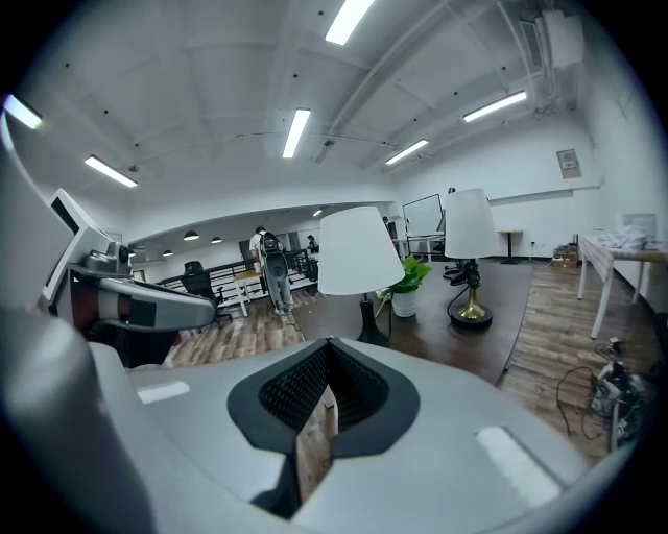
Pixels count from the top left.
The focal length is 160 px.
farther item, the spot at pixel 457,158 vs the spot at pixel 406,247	the spot at pixel 406,247
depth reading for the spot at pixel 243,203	3.2 m
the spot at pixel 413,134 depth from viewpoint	2.7 m
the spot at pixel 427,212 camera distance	3.1 m
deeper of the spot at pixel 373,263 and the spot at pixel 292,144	the spot at pixel 292,144
